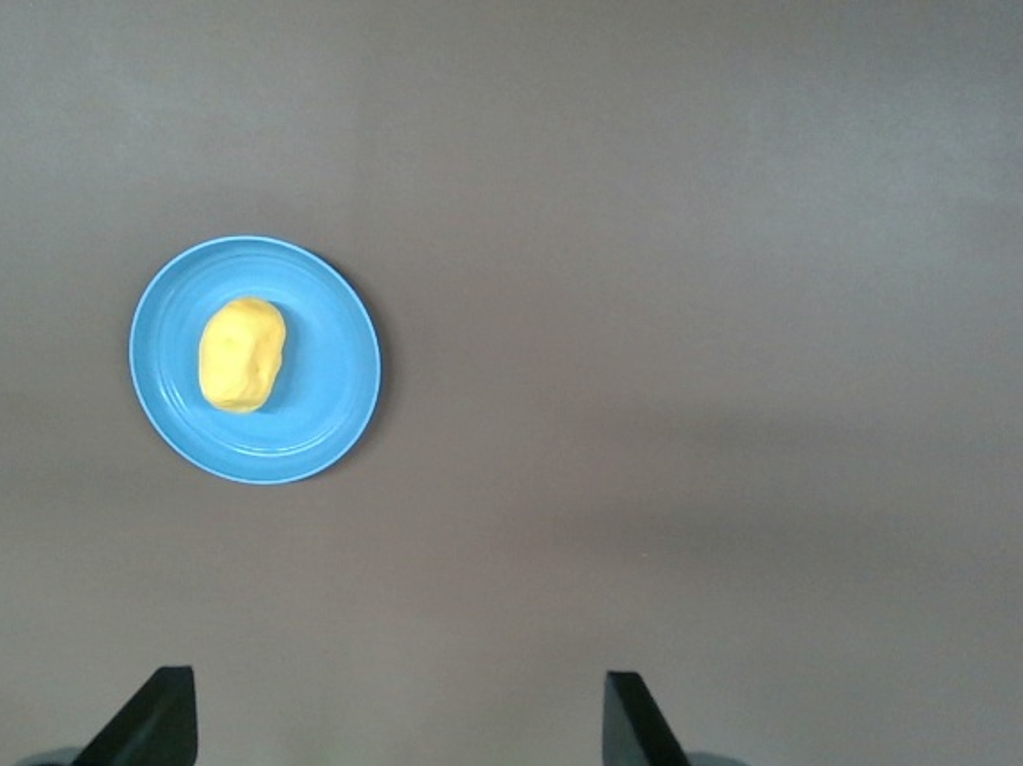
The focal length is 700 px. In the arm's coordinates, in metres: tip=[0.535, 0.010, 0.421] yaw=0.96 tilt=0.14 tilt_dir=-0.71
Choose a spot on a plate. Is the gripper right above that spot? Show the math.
Plate: pixel (314, 413)
Going straight down, the gripper lands at: (441, 376)
Gap right in the image ≈ -0.105 m
Gap up in the image ≈ -0.028 m
Image right, in the arm's axes = (cos(yaw), sin(yaw)) = (cos(0.96), sin(0.96)) = (0.574, 0.819)
Image up, in the arm's axes = (-sin(yaw), cos(yaw)) = (-0.819, 0.574)
Move = gap right × image right + gap up × image up = -0.105 × (0.574, 0.819) + (-0.028) × (-0.819, 0.574) = (-0.037, -0.102) m
Goal = tip + move = (0.535, 0.010) + (-0.037, -0.102) = (0.498, -0.092) m
Distance to move = √((-0.037)² + (-0.102)²) = 0.109 m
Lined up (within 0.02 m)? 0.109 ≥ 0.02, so no
